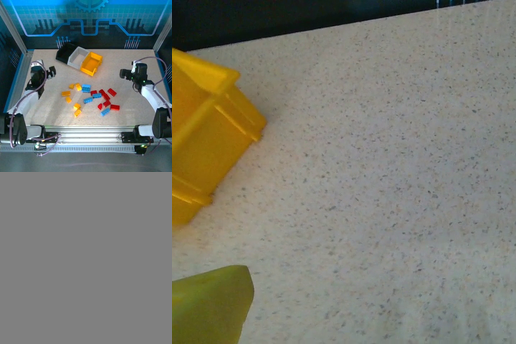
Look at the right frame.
fingertips to the yellow-orange bin at (195,137), forward component along the tool axis only, in cm? Return JSON.

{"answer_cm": 18.4}

In which direction and by how much should the end effector translate sideways to align with the yellow-orange bin at (195,137), in cm? Return JSON. Use signs: + is right.

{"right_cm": -18.4}

